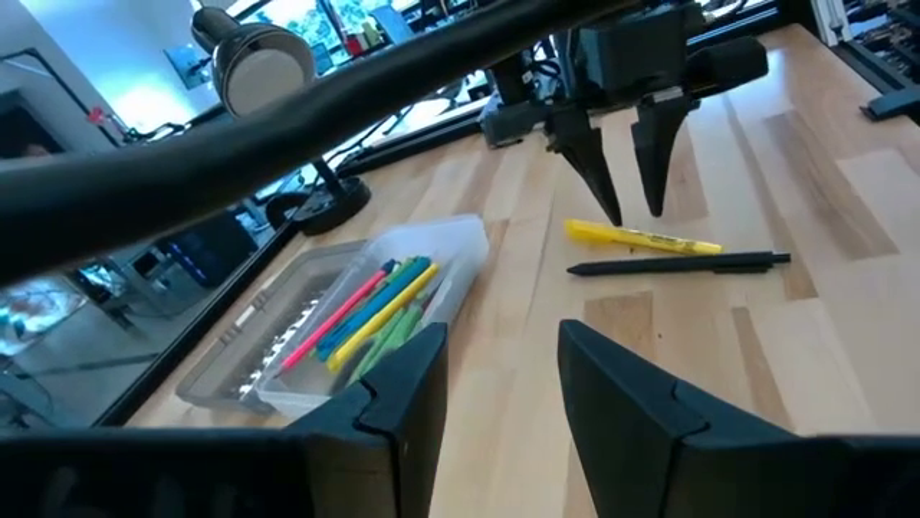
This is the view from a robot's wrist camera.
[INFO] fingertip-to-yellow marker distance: 27.5 cm.
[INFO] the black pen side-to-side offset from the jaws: Right 13.5 cm.
